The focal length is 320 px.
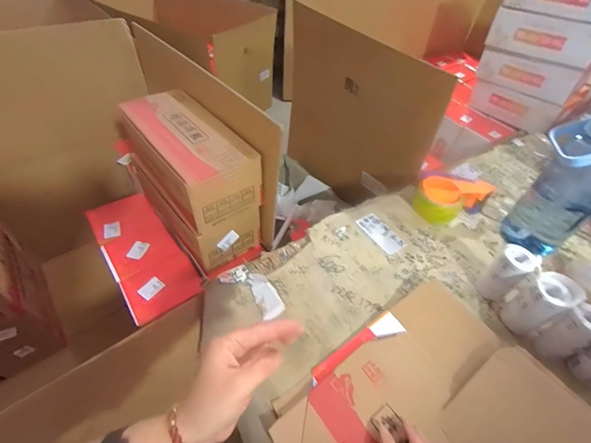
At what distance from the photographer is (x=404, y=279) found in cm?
58.6

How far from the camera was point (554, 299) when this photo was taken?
0.465 metres

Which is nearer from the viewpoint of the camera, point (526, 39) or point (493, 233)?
point (493, 233)

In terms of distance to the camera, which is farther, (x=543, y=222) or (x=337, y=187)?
(x=337, y=187)

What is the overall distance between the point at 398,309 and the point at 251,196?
0.313m

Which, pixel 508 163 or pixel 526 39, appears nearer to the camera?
pixel 508 163

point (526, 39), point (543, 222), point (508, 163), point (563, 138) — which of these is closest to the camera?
point (563, 138)

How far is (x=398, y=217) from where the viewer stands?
700 millimetres

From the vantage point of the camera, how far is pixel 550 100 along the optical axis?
1077mm

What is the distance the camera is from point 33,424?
45.4 cm

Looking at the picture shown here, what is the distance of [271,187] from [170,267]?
10.09 inches

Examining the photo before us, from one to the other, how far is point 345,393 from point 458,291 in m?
0.285

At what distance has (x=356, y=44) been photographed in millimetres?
892

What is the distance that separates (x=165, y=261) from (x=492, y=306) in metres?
0.610

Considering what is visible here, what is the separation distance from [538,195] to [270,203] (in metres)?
0.513

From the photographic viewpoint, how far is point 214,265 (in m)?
0.623

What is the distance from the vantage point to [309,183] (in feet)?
3.794

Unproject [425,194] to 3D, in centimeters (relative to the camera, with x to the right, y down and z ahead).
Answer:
(27.8, -5.7, 69.5)

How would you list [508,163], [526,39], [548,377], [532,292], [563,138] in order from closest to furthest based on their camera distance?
[548,377], [532,292], [563,138], [508,163], [526,39]

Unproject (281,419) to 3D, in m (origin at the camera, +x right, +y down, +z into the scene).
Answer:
(-0.018, 0.259, 0.425)

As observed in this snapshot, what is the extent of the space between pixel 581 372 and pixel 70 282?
3.970ft

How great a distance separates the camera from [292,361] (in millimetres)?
489

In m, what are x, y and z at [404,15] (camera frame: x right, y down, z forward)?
(0.477, -0.900, 1.416)
